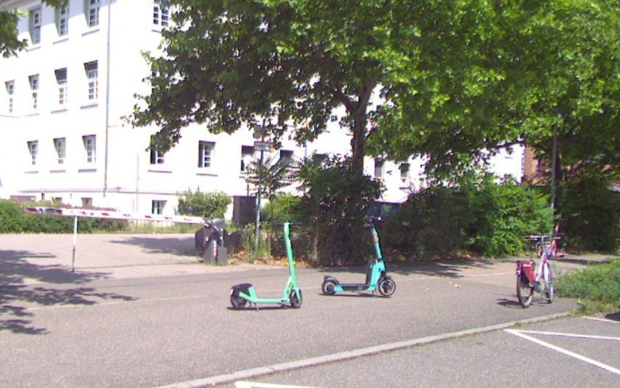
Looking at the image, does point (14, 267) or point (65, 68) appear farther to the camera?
point (65, 68)

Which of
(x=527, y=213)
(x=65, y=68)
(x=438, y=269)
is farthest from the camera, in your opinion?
(x=65, y=68)

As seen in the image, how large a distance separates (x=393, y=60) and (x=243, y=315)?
5919mm

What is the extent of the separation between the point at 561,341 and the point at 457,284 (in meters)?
4.98

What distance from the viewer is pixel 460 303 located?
11543 mm

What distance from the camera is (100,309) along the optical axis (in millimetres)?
8459

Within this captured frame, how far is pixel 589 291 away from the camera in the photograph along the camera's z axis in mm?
13741

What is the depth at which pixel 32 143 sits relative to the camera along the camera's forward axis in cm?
3499

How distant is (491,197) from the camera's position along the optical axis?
22010mm

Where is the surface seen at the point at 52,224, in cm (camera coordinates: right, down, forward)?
(-905, 100, 2434)

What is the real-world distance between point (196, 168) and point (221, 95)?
1571cm

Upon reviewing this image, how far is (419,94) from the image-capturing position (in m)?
13.4

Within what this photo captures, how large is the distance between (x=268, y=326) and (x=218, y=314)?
805 millimetres

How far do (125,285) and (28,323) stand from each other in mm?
3506

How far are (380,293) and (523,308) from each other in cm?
206

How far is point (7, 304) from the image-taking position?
8219 millimetres

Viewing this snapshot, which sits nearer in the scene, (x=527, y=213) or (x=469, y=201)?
(x=469, y=201)

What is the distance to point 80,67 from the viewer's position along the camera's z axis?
3189 centimetres

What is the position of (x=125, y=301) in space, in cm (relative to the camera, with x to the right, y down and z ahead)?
(-239, 136, 913)

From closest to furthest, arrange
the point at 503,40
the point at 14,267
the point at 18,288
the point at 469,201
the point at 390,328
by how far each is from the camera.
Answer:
the point at 390,328 → the point at 18,288 → the point at 14,267 → the point at 503,40 → the point at 469,201

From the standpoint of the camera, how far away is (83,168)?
31.6 m

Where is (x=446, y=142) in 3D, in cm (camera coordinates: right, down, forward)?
(502, -187, 2920)

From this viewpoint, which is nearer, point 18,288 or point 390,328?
point 390,328
